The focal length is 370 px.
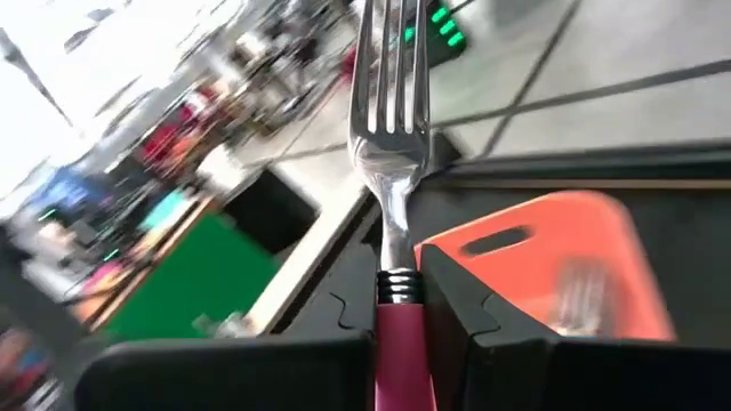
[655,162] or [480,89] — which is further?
[480,89]

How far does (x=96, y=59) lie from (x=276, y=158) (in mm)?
1991

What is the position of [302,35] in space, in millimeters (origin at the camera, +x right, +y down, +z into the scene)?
(-768, -2093, 4587)

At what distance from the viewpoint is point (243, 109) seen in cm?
441.1

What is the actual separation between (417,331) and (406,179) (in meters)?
0.053

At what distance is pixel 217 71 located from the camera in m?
4.223

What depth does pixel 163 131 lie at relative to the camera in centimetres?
399.3

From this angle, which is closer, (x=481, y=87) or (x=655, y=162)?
(x=655, y=162)

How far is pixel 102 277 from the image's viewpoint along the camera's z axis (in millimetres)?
1556

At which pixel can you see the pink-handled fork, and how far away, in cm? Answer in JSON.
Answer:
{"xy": [388, 171], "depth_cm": 12.2}

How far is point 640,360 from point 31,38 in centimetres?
480.9

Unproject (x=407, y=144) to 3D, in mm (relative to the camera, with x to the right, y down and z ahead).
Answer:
(14, -20, 125)

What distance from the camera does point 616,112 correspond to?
1553 millimetres

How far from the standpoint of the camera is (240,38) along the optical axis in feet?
14.056

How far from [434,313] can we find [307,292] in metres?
0.397

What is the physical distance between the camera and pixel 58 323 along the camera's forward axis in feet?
1.211

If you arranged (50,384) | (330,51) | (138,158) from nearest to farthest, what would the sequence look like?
(50,384) → (138,158) → (330,51)

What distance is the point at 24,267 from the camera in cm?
40.4
